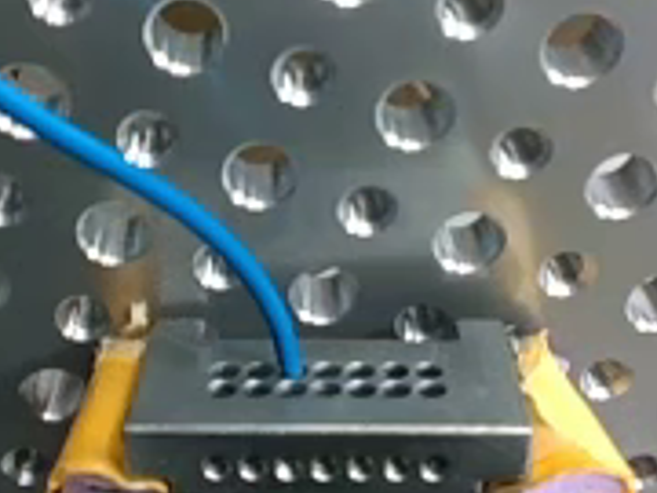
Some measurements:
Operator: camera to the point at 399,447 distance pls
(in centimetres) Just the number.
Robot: 10.6
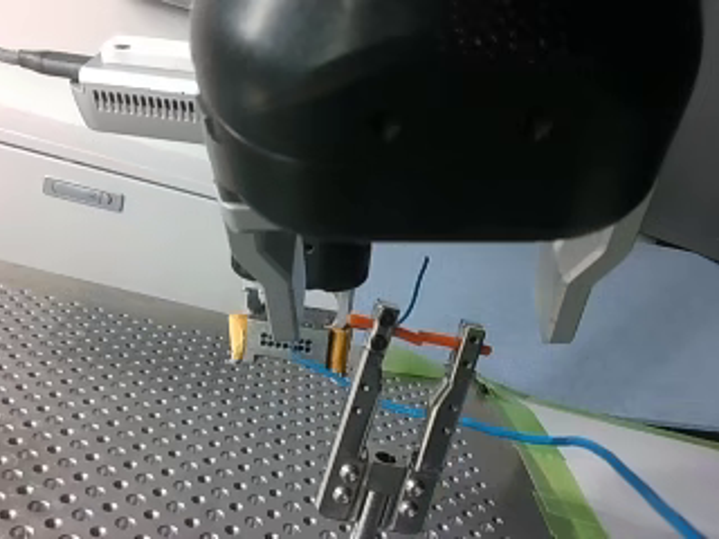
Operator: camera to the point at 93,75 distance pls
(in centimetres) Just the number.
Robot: 25.8
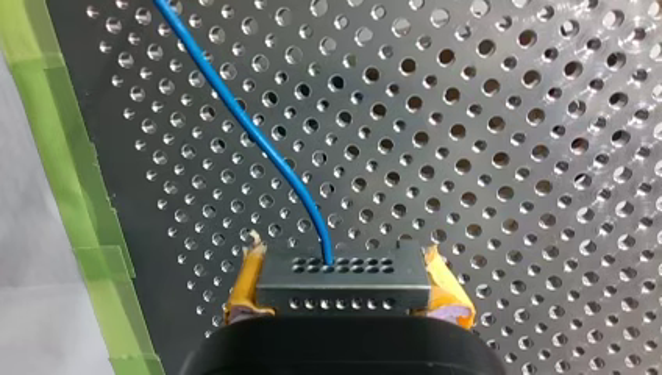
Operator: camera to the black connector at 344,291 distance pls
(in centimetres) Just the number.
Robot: 10.5
